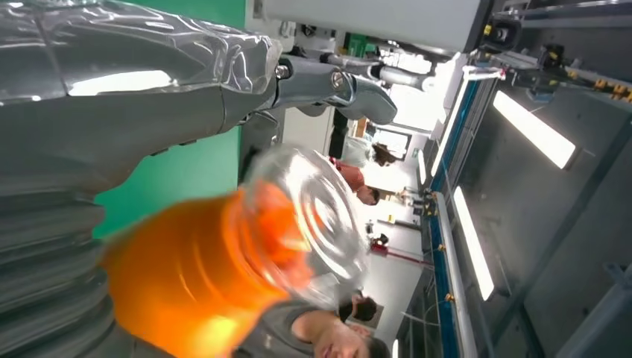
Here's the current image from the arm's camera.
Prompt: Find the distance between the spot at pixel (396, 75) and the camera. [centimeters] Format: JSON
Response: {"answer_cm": 140.8}

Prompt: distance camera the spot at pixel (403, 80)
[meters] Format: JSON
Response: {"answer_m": 1.409}

